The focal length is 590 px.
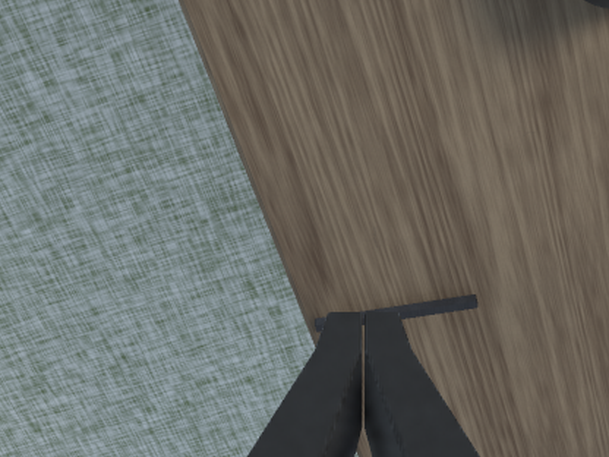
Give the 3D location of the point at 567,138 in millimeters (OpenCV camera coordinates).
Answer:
(79, -27, 168)

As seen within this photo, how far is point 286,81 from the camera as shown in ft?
0.559

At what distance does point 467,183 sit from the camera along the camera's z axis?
6.94 inches

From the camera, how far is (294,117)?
174 millimetres

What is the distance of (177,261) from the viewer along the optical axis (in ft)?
4.083

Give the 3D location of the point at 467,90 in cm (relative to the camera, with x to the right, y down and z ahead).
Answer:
(4.8, -4.1, 16.6)

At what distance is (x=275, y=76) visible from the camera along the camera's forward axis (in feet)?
0.558

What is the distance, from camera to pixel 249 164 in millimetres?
181

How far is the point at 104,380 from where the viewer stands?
1.368m

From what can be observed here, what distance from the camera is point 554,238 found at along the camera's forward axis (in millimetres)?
180

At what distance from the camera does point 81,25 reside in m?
1.086
